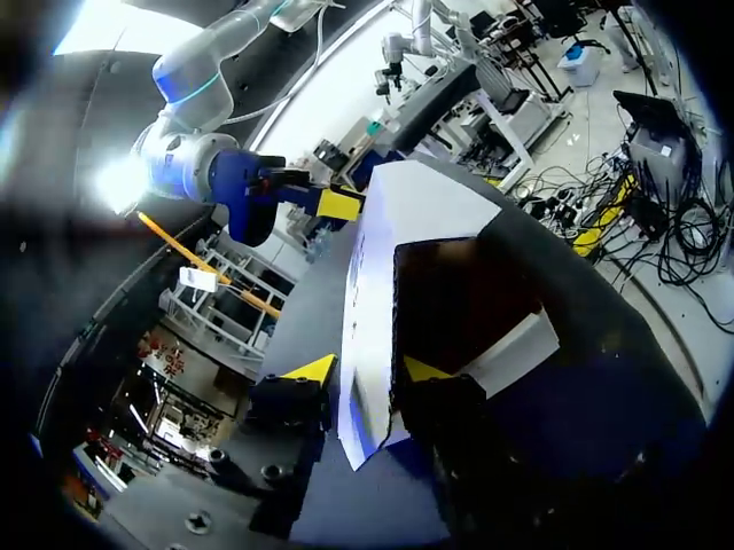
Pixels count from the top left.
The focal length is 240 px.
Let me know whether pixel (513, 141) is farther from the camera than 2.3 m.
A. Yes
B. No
B. No
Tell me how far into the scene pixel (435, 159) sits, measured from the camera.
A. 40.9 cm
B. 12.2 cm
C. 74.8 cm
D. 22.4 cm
A. 40.9 cm
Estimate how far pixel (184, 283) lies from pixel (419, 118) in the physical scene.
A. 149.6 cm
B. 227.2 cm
A. 149.6 cm
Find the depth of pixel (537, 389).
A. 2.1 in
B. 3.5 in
B. 3.5 in
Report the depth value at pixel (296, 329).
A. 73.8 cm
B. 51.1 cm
B. 51.1 cm
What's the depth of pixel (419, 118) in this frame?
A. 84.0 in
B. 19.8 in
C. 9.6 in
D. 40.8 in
D. 40.8 in
